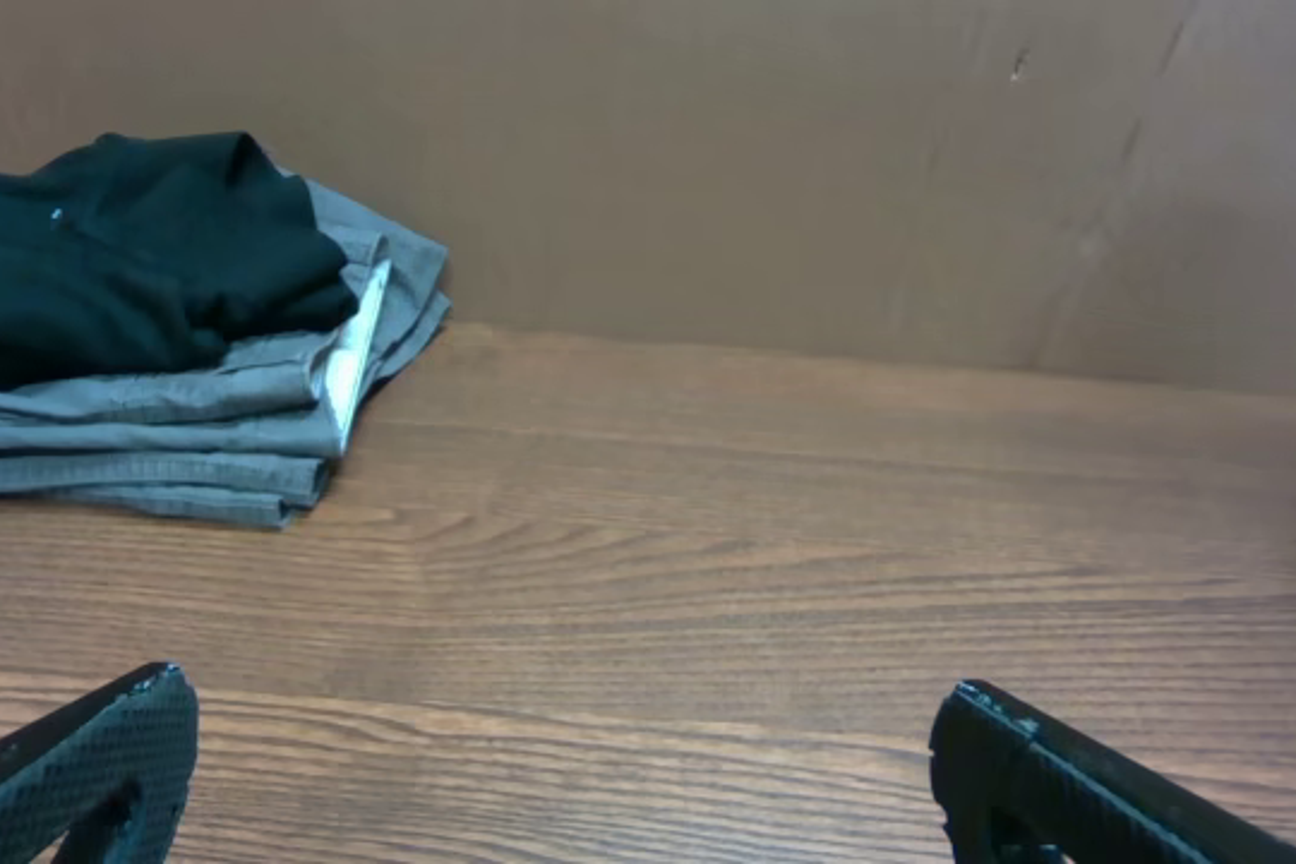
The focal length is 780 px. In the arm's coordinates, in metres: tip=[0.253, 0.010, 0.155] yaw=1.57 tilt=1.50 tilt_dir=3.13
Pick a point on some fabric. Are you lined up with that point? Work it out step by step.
Fabric: at (140, 255)
Where the gripper would land if lowered straight down: below the image
Gap right in the image: about -0.219 m
Gap up in the image: about 0.333 m
Image right, in the arm's axes = (cos(yaw), sin(yaw)) = (cos(1.57), sin(1.57)) = (0.001, 1.000)
Image up, in the arm's axes = (-sin(yaw), cos(yaw)) = (-1.000, 0.001)
Move = gap right * image right + gap up * image up = -0.219 * (0.001, 1.000) + 0.333 * (-1.000, 0.001) = (-0.333, -0.219) m
Goal = tip + move = (0.253, 0.010) + (-0.333, -0.219) = (-0.080, -0.209) m
Length of the move = sqrt((-0.333)^2 + (-0.219)^2) = 0.399 m
Lined up (within 0.02 m)? 0.399 >= 0.02, so no
